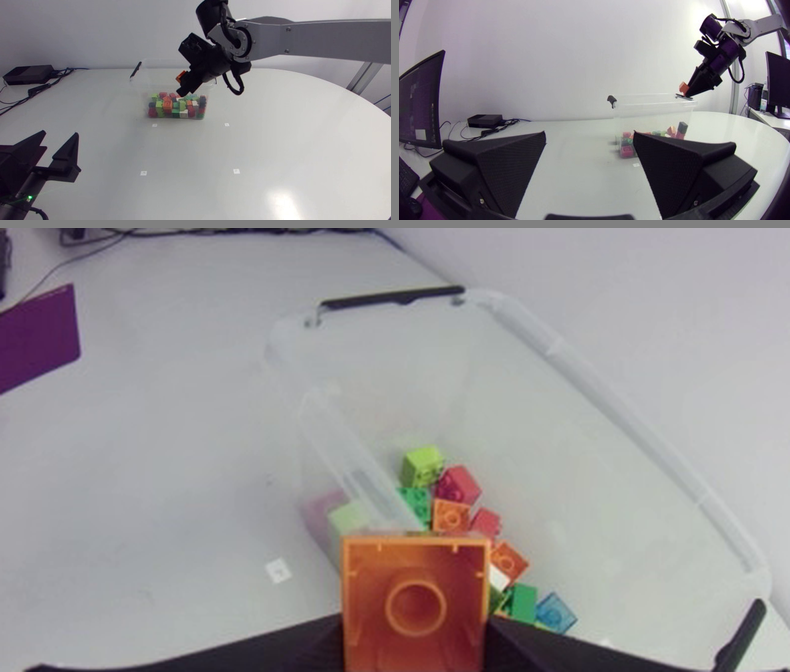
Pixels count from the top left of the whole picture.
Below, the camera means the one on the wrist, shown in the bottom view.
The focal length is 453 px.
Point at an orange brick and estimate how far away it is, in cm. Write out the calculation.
Pixel: (414, 591)
Endpoints: (342, 606), (487, 606)
Size in the image = 487 - 342 = 145 px
True size ~ 3.1 cm
Depth = focal length * true size / size in the image = 453 * 3.1 / 145 = 9.7 cm
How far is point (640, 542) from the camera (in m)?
0.273
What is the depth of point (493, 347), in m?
0.324
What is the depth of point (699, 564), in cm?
24.0
